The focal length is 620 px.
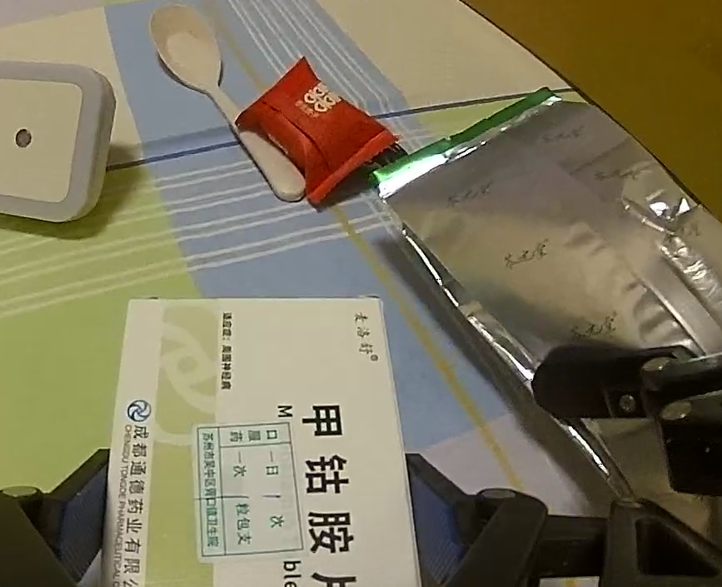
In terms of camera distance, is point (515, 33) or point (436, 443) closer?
point (436, 443)

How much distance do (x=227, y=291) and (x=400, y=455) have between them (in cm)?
11.4

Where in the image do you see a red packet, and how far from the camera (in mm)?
[317, 123], 266 mm

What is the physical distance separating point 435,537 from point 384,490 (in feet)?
0.069

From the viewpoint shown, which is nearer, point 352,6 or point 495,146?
point 495,146

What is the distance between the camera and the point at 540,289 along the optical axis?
188mm

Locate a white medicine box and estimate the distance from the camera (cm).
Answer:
[259,448], 13.9 cm

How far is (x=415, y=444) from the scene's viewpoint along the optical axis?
202mm

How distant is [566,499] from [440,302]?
0.299ft

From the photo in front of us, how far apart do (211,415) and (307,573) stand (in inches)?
1.73

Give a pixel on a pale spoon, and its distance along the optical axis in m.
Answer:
[188,44], 0.322 m

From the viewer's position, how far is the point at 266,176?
275 mm

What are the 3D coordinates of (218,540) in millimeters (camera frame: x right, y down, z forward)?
(-29, 53, 124)

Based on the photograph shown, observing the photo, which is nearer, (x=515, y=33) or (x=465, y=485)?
(x=465, y=485)

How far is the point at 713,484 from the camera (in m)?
0.116

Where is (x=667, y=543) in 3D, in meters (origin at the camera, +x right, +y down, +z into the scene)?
(0.049, 0.037, 0.082)

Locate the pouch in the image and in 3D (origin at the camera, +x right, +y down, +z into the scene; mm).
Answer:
(559, 231), at (61, -19, 185)

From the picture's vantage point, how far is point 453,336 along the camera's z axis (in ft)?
0.771

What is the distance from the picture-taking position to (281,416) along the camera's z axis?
0.145m

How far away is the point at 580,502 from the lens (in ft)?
0.644

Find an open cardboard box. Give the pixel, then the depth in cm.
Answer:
(684, 57), 30.1 cm

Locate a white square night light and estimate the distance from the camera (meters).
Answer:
(30,148), 0.221 meters

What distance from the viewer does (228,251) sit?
245mm
